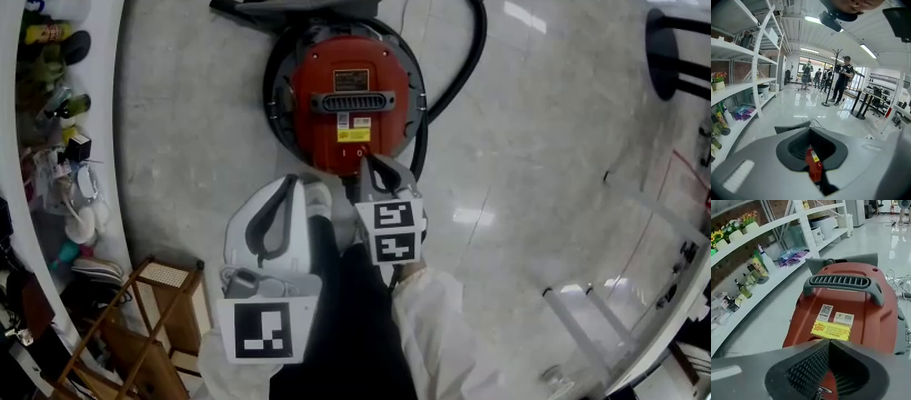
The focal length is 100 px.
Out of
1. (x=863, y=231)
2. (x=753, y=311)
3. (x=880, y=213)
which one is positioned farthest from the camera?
(x=880, y=213)

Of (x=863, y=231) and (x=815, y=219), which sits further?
(x=863, y=231)

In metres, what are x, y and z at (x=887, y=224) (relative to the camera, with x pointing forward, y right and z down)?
(1.632, 1.797, -1.869)

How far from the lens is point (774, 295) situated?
100.6cm

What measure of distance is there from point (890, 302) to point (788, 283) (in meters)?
1.008

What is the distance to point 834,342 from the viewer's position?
97mm

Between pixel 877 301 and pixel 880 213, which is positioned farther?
pixel 880 213

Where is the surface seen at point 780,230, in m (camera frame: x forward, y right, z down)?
(1.204, -0.448, -0.914)

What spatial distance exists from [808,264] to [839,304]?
0.918ft

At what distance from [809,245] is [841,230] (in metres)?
0.813

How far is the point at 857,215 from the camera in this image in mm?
1636

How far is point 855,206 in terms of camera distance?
1.524 m

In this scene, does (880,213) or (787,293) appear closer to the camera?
(787,293)

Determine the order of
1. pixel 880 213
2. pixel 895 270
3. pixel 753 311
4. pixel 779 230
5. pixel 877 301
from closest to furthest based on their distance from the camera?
1. pixel 877 301
2. pixel 895 270
3. pixel 753 311
4. pixel 779 230
5. pixel 880 213

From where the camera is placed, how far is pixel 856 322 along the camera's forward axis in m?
0.136

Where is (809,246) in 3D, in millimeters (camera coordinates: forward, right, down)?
(988, -25, -551)

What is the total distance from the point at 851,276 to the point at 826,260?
7.78 inches

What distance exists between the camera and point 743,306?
2.512ft

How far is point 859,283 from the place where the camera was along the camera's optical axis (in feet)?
0.439

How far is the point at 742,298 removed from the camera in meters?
0.824

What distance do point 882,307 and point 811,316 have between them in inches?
4.60

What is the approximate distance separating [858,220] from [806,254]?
1.845 metres

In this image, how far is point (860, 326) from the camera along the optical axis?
0.131 meters
